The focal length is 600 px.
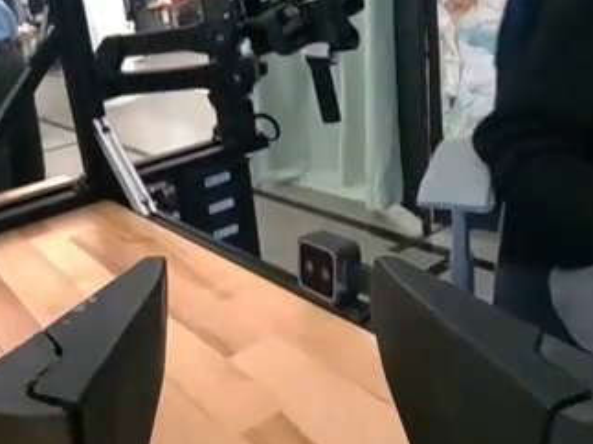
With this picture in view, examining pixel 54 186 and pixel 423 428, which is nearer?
pixel 423 428

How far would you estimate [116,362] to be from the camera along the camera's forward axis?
68mm

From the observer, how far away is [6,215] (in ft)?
2.37

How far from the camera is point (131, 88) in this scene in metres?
0.81

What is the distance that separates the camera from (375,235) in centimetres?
282.1

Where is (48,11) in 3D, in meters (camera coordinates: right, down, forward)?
(-0.309, -0.262, 0.695)

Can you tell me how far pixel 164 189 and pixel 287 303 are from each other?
42.0 cm

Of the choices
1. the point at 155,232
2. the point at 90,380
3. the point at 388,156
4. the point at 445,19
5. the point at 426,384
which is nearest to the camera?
the point at 90,380

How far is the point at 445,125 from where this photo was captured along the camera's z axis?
98.62 inches

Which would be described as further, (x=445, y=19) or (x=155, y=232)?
(x=445, y=19)

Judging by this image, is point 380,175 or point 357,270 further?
point 380,175

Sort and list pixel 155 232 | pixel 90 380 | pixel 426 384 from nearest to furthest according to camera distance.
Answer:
pixel 90 380 < pixel 426 384 < pixel 155 232

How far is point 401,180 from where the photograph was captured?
2.88 m

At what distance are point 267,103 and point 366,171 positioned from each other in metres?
0.85

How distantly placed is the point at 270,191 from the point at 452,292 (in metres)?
3.42

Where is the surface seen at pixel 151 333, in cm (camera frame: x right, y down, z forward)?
(-2.2, 1.6, 8.7)

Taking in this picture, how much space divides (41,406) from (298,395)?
35.5cm

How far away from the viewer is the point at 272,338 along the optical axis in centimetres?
46.0

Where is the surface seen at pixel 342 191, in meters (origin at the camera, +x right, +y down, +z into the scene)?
(0.238, -0.168, 3.273)

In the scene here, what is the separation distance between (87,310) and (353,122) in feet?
9.85

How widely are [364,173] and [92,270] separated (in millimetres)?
2554

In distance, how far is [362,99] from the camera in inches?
114.36

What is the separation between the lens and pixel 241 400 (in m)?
0.39
